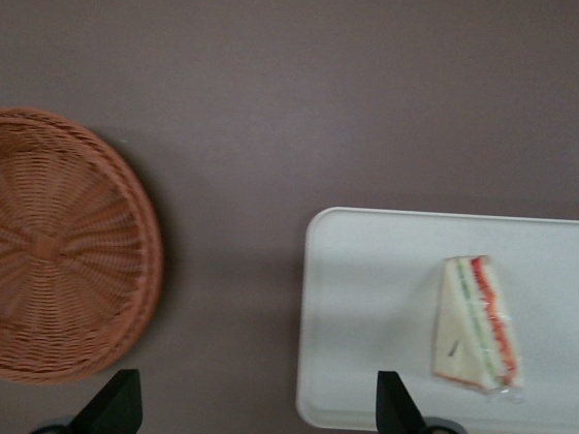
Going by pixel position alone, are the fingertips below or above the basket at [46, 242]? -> The fingertips appear below the basket at [46, 242] in the camera image.
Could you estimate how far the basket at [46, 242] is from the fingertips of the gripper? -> It's 39.9 cm.
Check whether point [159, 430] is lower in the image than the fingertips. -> Yes.
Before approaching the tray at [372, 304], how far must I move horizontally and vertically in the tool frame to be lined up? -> The gripper should go 10.6 cm to the right and 6.3 cm down.
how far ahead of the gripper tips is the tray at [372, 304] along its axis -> Looks like 29.2 cm.
